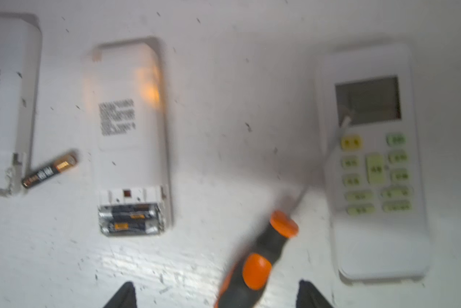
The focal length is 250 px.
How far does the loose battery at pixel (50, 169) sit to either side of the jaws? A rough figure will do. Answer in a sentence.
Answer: Centering the tool tip on the loose battery at pixel (50, 169) calls for a sideways translation of 124mm left.
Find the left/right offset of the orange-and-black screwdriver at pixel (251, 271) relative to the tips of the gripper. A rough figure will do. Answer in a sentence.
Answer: The lateral move that lines the hand up with the orange-and-black screwdriver at pixel (251, 271) is 22mm right.
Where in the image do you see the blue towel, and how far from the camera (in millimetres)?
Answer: I can't tell, because I don't see any blue towel.
